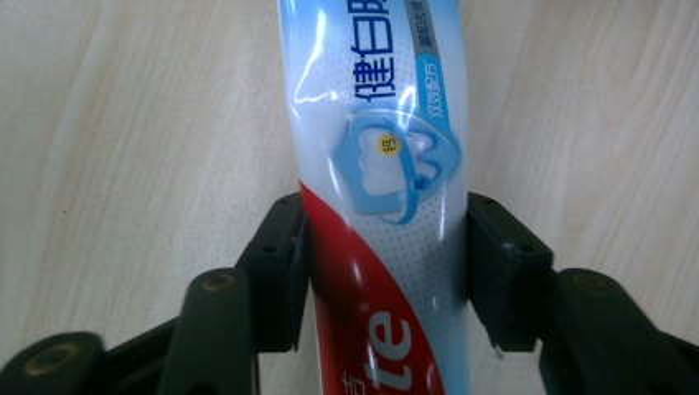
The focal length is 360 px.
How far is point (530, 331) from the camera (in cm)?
7.0
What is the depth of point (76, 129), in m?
0.103
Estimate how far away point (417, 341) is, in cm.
7.3
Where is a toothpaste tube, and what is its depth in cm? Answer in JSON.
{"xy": [375, 56], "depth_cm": 7.7}
